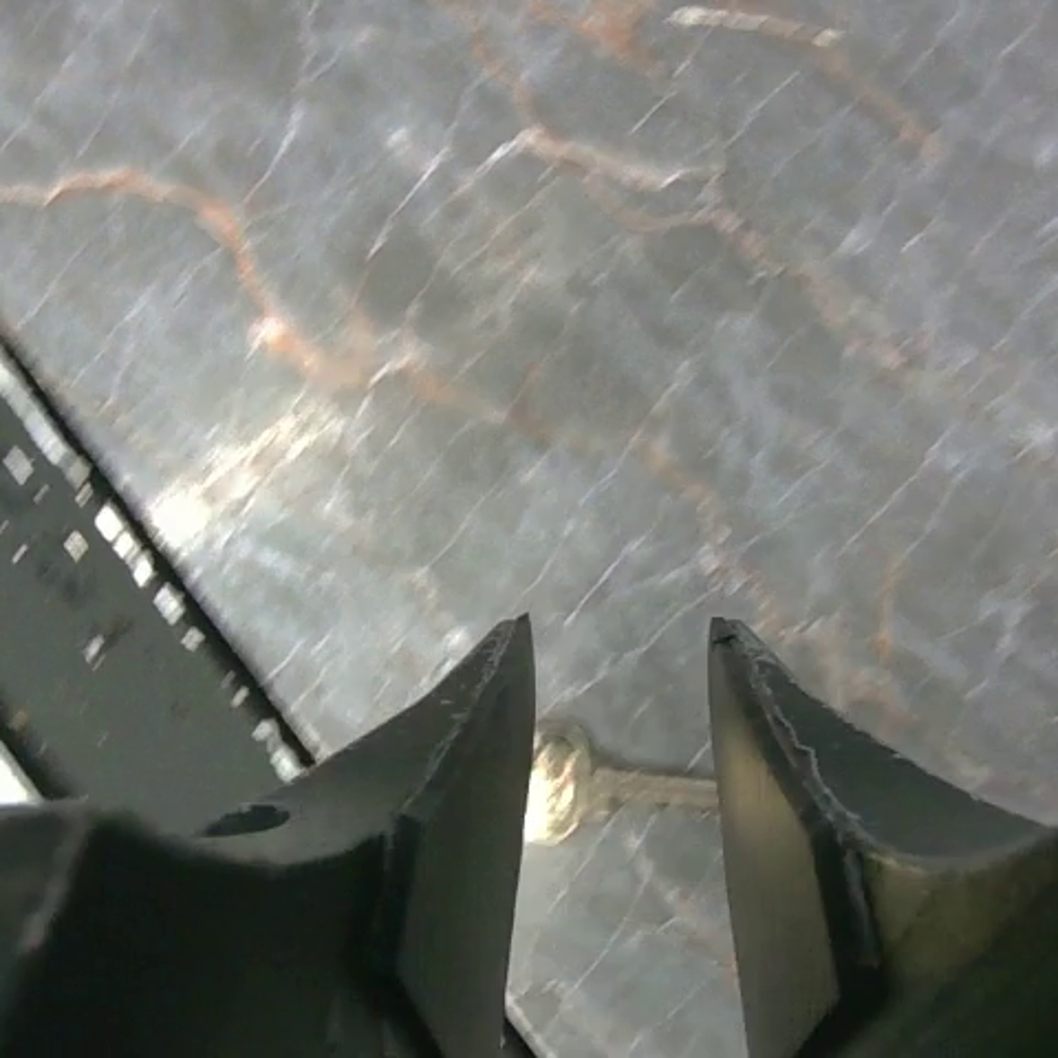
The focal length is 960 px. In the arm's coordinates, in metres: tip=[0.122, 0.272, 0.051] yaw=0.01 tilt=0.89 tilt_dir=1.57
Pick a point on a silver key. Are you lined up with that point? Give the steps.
Silver key: pixel (585, 783)
Spot straight below the gripper: (621, 615)
Error right in the image ≈ -0.007 m
Error up in the image ≈ -0.034 m
Image right, in the arm's axes = (cos(yaw), sin(yaw)) = (cos(0.01), sin(0.01)) = (1.000, 0.010)
Image up, in the arm's axes = (-sin(yaw), cos(yaw)) = (-0.010, 1.000)
Move = error right · image right + error up · image up = -0.007 · (1.000, 0.010) + (-0.034) · (-0.010, 1.000) = (-0.007, -0.034) m
Target = tip + move = (0.122, 0.272) + (-0.007, -0.034) = (0.115, 0.238) m
Distance to move = √((-0.007)² + (-0.034)²) = 0.035 m
Lined up (within 0.02 m)? 0.035 ≥ 0.02, so no
